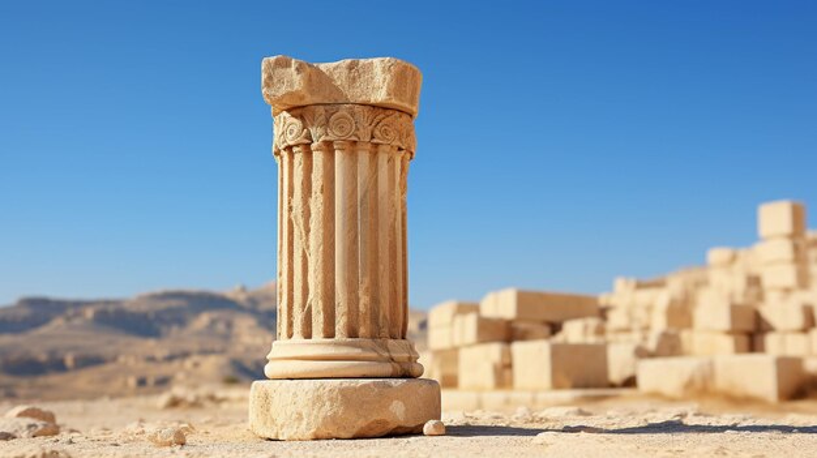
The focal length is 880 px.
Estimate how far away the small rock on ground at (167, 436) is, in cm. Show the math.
Endpoints: (148, 437), (186, 437)
Actual size ≈ 24.9 cm
Apparent size = 186 − 148 = 38 px
Distance = focal length × actual size ÷ apparent size = 880 × 24.9 ÷ 38 = 576.6 cm
